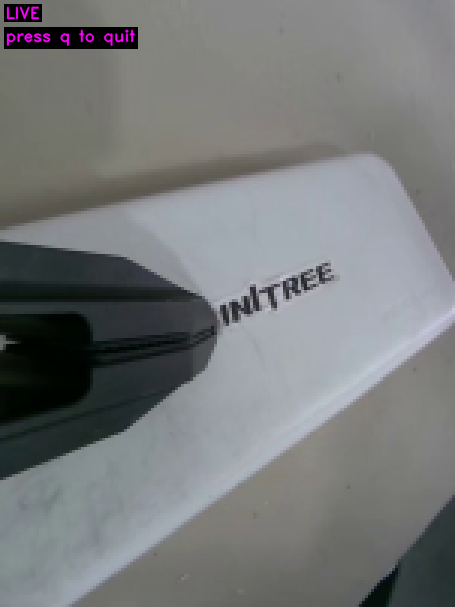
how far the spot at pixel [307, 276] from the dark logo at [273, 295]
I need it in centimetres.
1.6
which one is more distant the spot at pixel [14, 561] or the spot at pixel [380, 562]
spot at pixel [380, 562]
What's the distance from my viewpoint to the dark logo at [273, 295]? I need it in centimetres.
11.5
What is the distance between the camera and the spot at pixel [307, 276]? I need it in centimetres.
12.4
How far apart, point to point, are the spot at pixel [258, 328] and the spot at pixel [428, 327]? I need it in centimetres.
7.3
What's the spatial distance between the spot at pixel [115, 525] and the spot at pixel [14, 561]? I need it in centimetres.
2.0
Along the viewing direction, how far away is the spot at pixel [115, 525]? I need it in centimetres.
8.0
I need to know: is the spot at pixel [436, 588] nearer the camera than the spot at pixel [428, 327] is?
no
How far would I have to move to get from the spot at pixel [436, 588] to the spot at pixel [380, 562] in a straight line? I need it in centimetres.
5.0
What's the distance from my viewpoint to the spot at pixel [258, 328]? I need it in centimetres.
11.0
